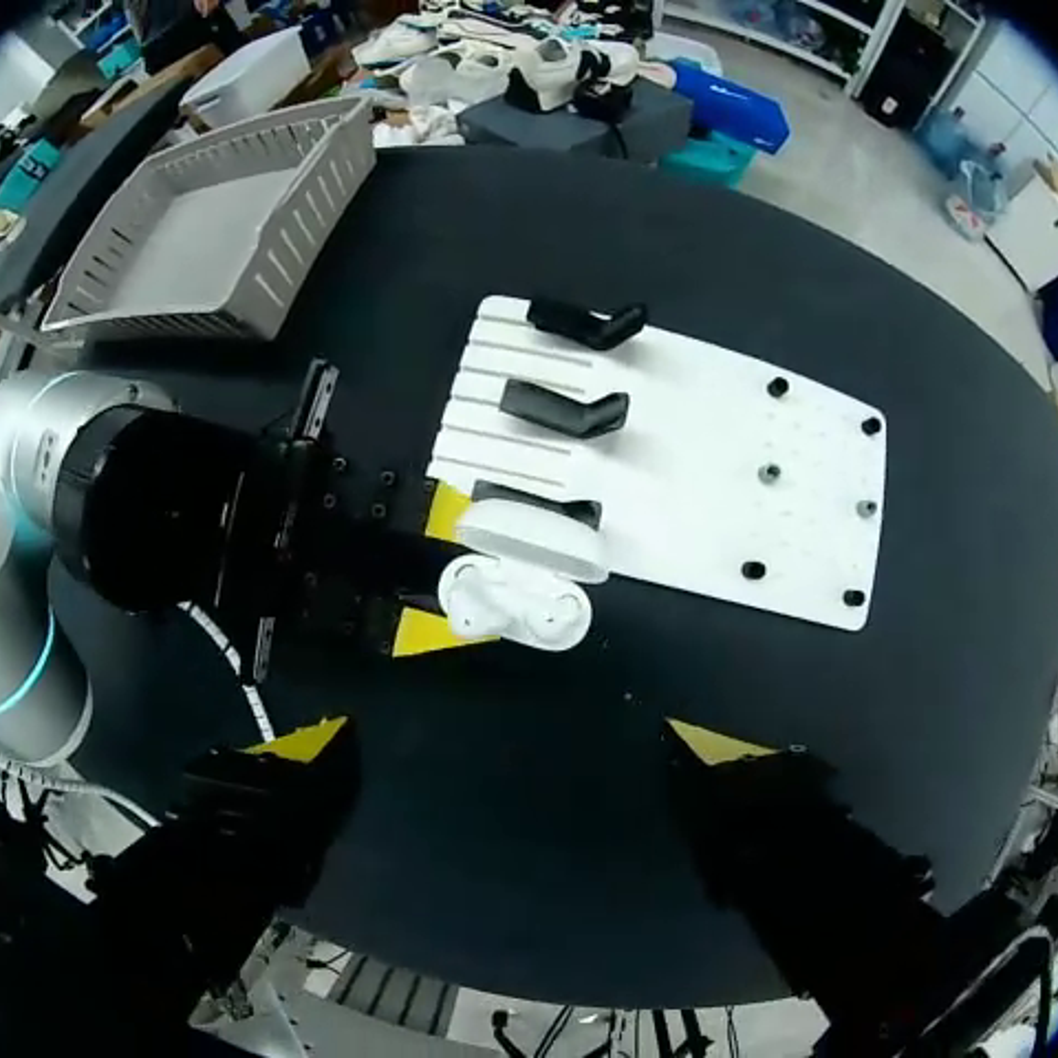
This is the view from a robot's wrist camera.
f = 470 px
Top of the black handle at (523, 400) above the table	47 mm
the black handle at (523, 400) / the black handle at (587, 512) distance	71 mm
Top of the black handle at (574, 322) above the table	47 mm
